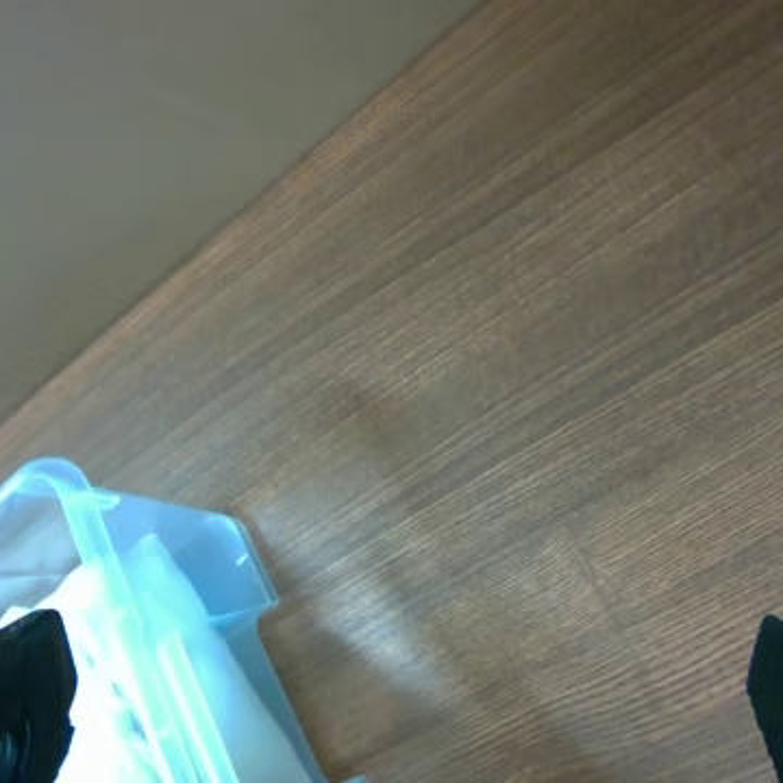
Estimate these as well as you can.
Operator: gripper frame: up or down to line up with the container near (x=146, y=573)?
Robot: Down.
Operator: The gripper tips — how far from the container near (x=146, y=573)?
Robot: 0.252 m.
